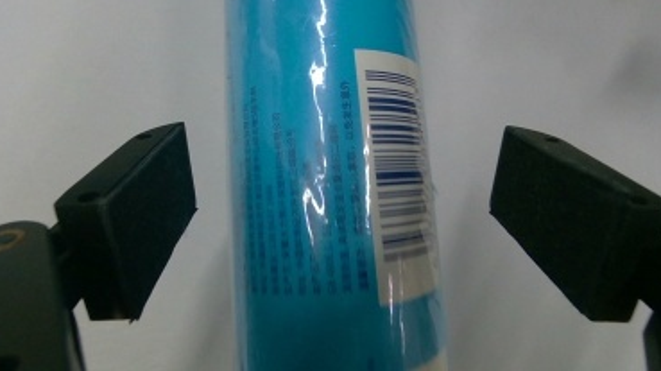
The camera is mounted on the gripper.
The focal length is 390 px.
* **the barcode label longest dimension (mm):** 59
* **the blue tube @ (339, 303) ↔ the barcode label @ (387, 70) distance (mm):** 56
